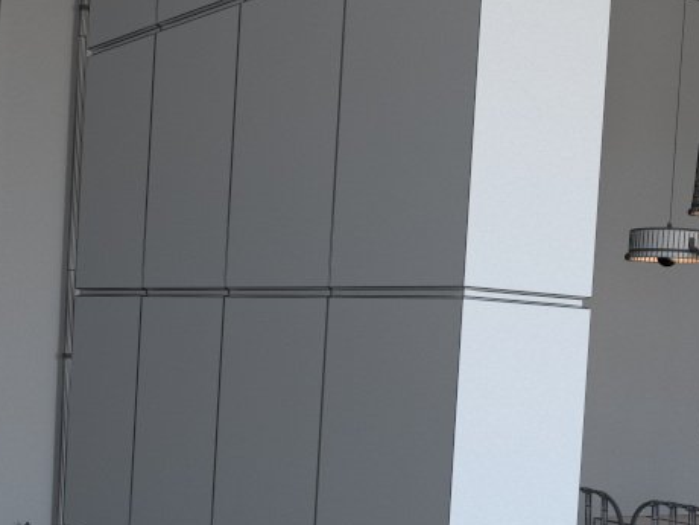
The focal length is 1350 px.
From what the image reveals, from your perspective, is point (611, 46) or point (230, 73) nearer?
point (230, 73)

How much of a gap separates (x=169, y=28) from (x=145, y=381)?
1.08 m

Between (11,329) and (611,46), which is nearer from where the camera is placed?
(11,329)

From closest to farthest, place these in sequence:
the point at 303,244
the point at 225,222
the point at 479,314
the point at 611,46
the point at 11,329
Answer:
the point at 479,314
the point at 303,244
the point at 225,222
the point at 11,329
the point at 611,46

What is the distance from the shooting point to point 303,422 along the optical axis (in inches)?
135

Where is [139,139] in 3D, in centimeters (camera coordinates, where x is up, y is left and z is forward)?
(39, 67, 429)

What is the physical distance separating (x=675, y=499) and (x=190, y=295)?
5.61 meters

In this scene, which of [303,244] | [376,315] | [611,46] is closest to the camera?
[376,315]

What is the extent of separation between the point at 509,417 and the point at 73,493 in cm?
201

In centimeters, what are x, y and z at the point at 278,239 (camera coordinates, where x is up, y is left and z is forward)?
(6, 19, 358)

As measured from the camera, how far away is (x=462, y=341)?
2960mm

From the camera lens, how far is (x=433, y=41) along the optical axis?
10.2 ft

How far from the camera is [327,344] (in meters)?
3.36

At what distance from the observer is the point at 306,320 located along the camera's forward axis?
11.3ft

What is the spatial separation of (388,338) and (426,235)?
264mm

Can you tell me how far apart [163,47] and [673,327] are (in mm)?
5357

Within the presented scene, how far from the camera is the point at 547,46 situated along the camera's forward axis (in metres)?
3.11

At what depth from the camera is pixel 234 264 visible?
3.75m

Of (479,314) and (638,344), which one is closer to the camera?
(479,314)

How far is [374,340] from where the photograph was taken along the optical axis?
320cm

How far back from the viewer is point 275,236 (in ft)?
11.8

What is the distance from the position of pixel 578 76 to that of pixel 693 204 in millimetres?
2908

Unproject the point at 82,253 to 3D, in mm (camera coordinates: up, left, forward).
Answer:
(33, 911, 4574)
